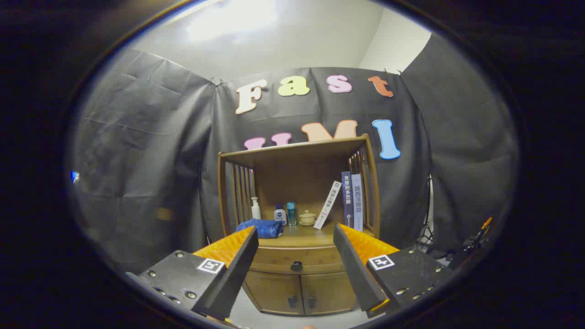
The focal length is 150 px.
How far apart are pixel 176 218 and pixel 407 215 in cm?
143.4

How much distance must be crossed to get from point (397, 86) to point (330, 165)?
3.883 ft

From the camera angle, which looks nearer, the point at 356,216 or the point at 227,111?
the point at 356,216

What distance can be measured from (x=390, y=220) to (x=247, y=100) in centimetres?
143.1

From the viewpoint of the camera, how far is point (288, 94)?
987 millimetres

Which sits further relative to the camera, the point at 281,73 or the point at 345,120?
the point at 281,73

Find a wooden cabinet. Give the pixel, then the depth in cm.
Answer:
(299,278), 37.5 cm

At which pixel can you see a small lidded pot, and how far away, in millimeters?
(307, 218), 675 millimeters

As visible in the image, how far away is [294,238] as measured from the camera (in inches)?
20.41

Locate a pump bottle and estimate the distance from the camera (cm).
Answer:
(255,209), 72.5 cm

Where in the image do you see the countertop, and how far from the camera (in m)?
(306,236), 0.524 m

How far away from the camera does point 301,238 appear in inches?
20.01

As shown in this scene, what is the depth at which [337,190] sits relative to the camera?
609 mm

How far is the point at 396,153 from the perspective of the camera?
0.84 meters

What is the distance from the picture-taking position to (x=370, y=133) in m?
0.88

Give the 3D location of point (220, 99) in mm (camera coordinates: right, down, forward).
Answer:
(-636, -685, 1013)

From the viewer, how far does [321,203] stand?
0.79m

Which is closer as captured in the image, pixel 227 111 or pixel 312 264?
pixel 312 264

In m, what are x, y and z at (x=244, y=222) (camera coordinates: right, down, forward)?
(-0.222, 0.256, 0.584)

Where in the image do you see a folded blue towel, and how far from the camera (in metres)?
[260, 226], 0.533 metres

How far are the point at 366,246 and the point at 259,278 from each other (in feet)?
1.67

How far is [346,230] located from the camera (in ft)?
0.42
